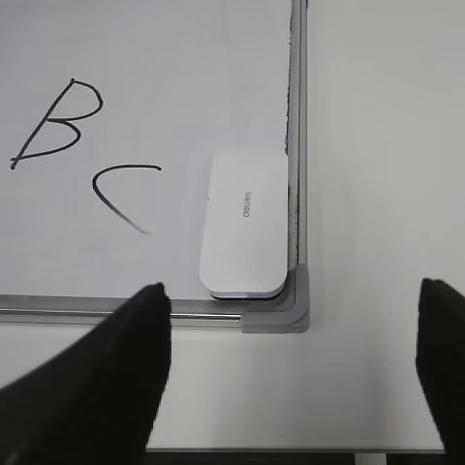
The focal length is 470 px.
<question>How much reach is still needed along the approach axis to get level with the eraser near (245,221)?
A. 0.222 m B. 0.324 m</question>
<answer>A</answer>
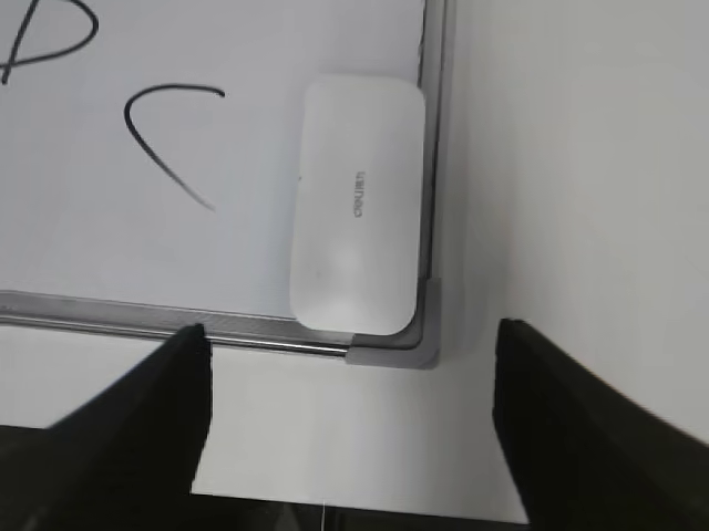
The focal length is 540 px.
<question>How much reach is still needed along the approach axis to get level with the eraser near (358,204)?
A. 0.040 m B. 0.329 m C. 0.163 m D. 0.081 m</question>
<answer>C</answer>
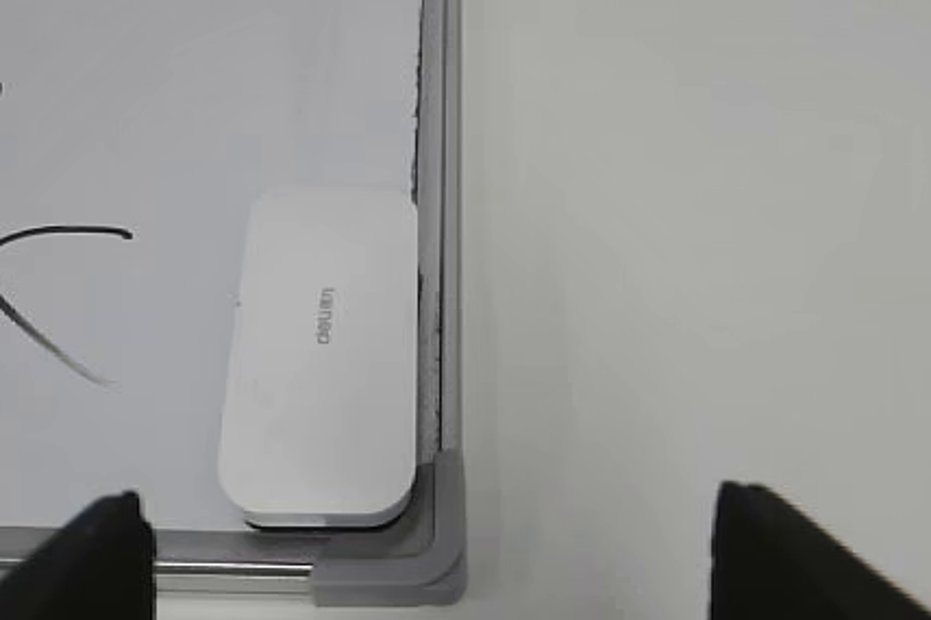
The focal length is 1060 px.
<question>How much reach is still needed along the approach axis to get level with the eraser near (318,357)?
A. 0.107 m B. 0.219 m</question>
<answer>B</answer>
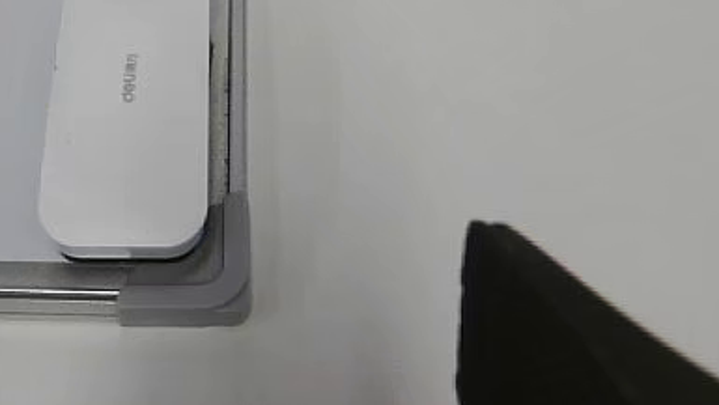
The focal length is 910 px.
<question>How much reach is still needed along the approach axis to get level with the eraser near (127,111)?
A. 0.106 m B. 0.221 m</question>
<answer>B</answer>
